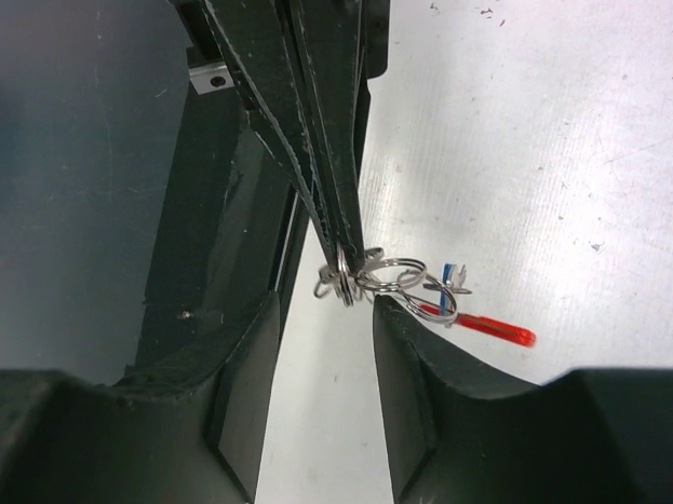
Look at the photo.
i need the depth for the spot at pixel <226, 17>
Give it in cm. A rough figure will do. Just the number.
11
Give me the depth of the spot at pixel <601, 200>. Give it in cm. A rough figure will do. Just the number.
30
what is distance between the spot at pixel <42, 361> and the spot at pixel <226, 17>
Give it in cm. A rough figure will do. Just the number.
51
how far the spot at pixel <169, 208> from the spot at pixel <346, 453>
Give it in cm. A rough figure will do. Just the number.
28
